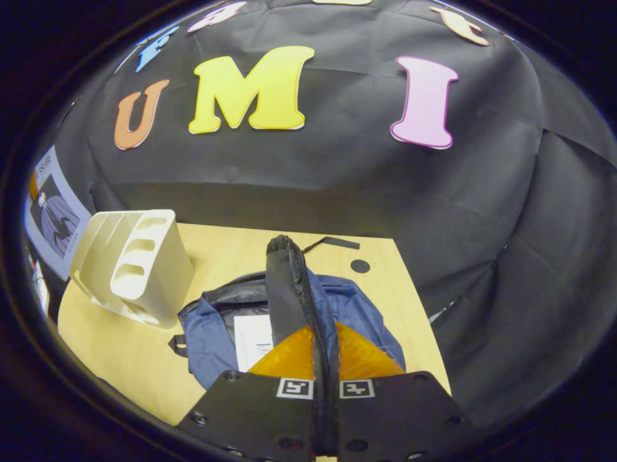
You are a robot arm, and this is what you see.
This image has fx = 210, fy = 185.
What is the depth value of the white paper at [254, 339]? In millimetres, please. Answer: 317 millimetres
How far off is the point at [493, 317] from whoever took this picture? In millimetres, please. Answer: 453 millimetres
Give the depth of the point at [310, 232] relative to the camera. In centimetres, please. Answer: 69.0 centimetres
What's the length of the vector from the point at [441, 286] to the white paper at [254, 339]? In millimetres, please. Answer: 697 millimetres
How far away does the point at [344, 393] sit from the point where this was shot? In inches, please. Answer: 2.2 inches
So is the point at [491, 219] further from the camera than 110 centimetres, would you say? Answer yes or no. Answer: No
